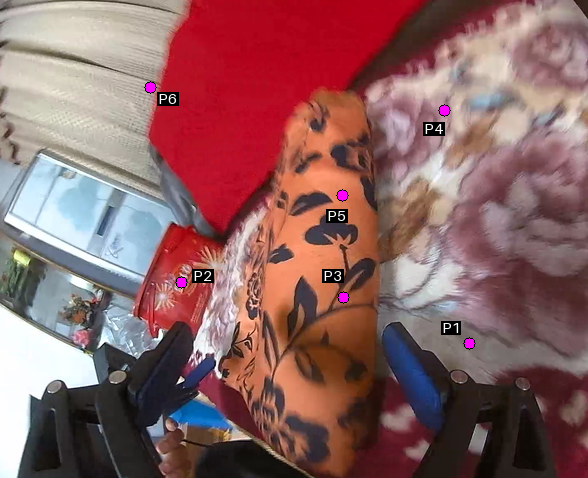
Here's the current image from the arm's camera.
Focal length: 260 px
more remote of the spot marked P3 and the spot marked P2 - The spot marked P2
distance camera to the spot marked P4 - 19.4 cm
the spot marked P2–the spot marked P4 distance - 71.0 cm
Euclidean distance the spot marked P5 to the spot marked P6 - 102.1 cm
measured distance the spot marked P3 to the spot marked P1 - 8.9 cm
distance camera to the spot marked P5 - 17.9 cm
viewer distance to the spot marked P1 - 12.0 cm
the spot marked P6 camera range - 76.6 cm
